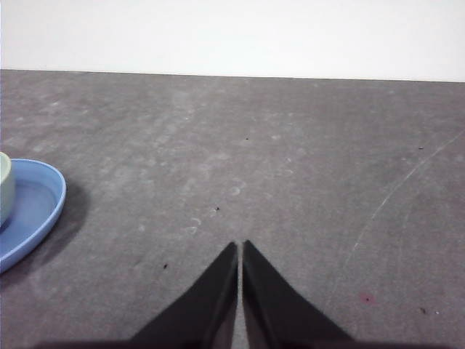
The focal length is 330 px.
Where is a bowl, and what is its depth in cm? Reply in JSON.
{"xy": [7, 178], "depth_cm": 28.0}
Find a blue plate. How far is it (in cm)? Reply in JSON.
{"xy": [41, 185], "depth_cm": 35.8}
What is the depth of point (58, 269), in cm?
27.2
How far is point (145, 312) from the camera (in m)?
0.24
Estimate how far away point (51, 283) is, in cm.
26.0
